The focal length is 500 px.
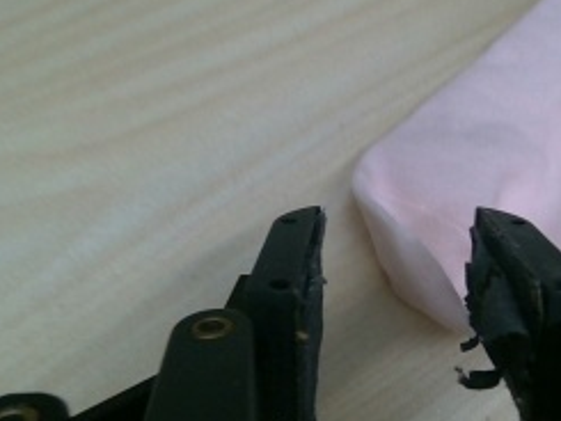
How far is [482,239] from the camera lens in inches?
3.61

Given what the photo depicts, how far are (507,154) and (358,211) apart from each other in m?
0.047

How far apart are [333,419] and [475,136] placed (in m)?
0.087

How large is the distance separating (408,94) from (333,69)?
25mm

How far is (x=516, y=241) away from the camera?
8.2 centimetres

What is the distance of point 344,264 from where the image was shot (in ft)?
0.441

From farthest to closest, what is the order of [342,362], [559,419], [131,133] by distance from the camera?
[131,133], [342,362], [559,419]

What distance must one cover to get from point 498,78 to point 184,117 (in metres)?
0.099

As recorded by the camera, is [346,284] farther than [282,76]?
No

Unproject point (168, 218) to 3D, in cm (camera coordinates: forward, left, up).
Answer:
(14.0, 2.9, -0.2)

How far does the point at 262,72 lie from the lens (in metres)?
0.157

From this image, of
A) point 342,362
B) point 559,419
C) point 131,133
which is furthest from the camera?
point 131,133

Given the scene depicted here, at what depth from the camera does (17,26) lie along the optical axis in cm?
16.2

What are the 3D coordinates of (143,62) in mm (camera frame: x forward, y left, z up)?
(157, 40, 44)

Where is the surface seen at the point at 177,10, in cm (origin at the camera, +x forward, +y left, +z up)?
(16.5, 3.2, 6.3)

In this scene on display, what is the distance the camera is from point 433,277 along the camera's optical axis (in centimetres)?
10.7

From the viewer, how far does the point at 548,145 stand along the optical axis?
0.468 feet

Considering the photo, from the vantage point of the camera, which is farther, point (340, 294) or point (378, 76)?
point (378, 76)

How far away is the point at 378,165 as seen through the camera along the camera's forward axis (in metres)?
0.138

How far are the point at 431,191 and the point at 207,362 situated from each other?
0.084 metres

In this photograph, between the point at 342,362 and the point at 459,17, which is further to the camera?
the point at 459,17

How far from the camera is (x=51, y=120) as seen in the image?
5.92 inches

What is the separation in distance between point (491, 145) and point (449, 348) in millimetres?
59
